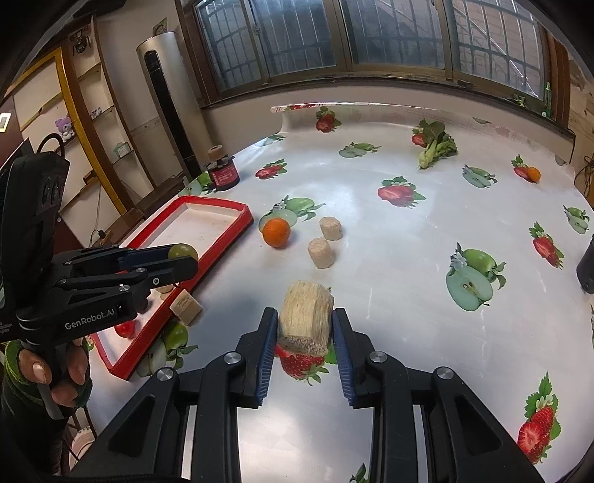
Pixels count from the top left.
Input: Estimate the distance between the camera and the green fruit at column 469, row 289. Report lengths in inches.
Output: 7.6
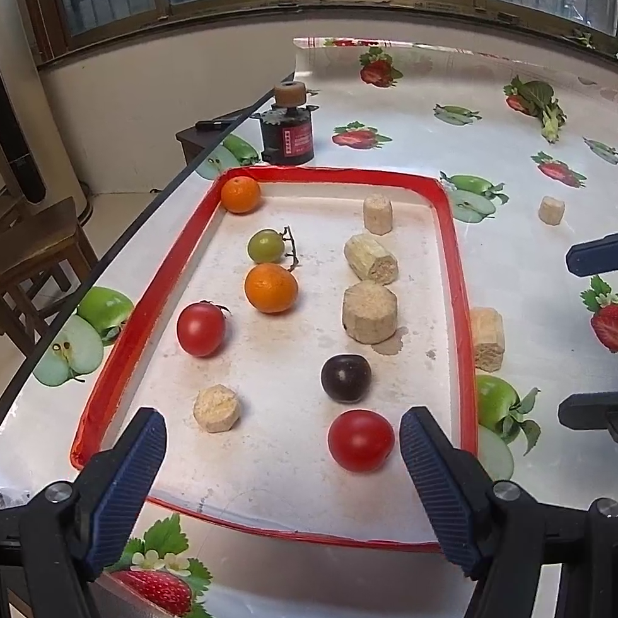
Input: Estimate the distance between the camera and the red tomato at column 359, row 436. Report lengths in inches.
Output: 6.9
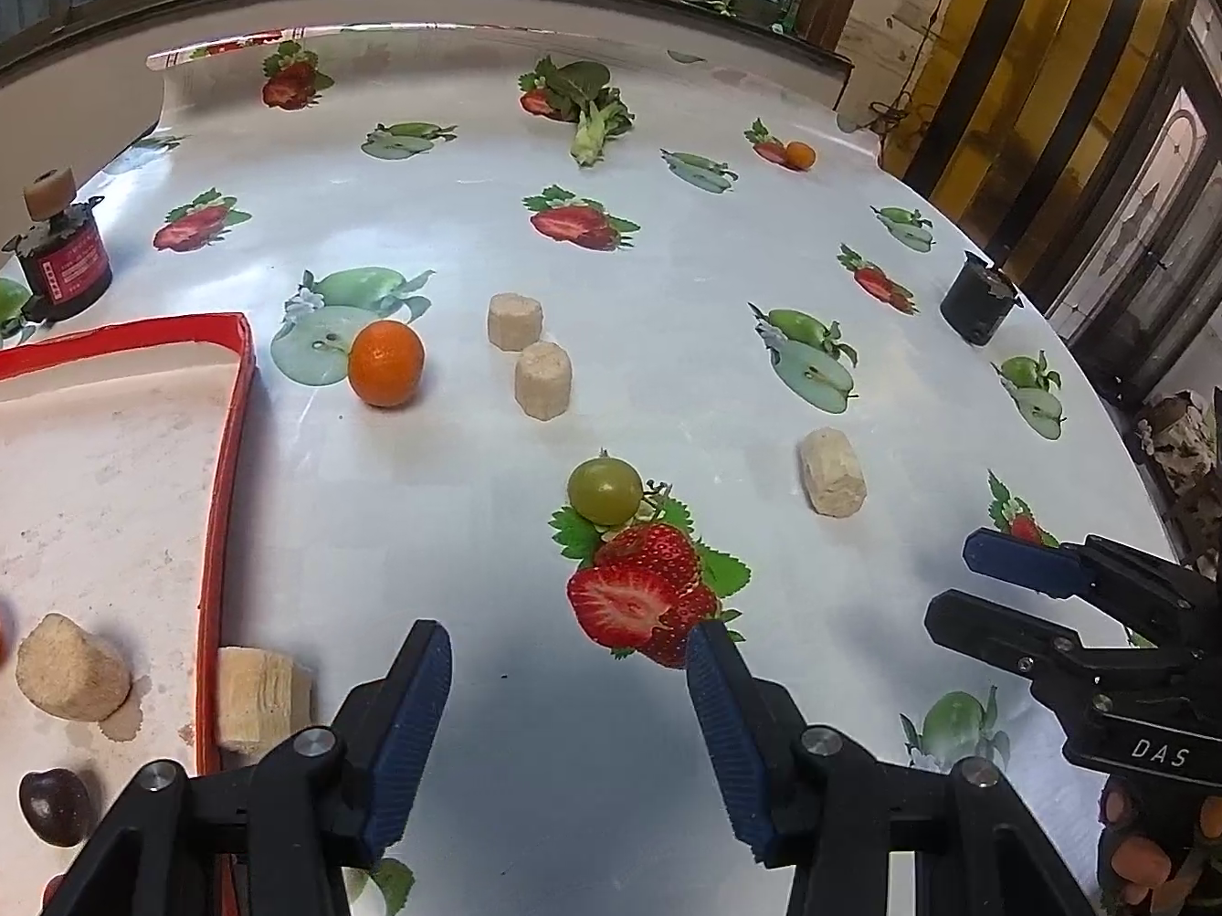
Input: Estimate the distance between the camera and the orange at column 384, row 365. Report lengths in inches.
Output: 8.4
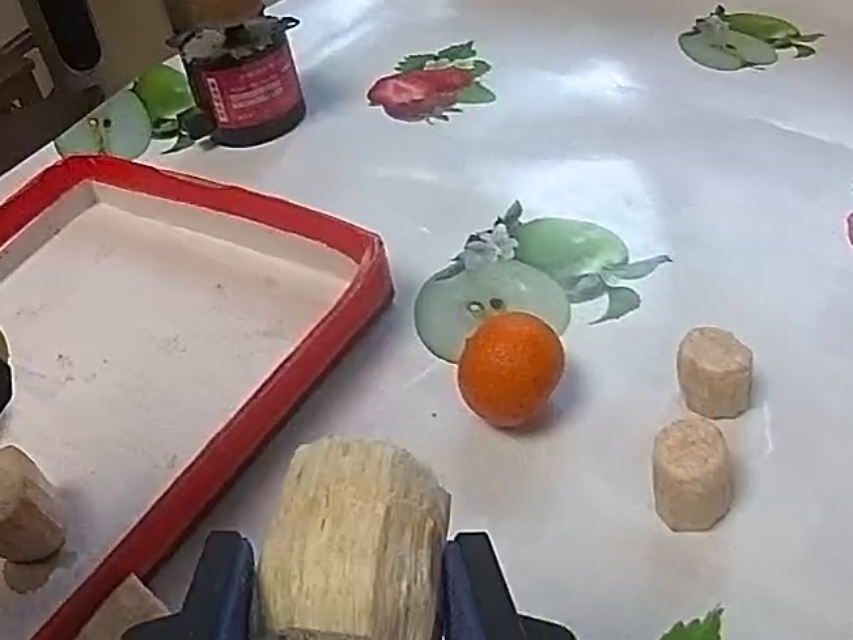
Input: Estimate the distance between the camera and the small orange at column 513, row 360. Report lengths in inches.
Output: 9.5
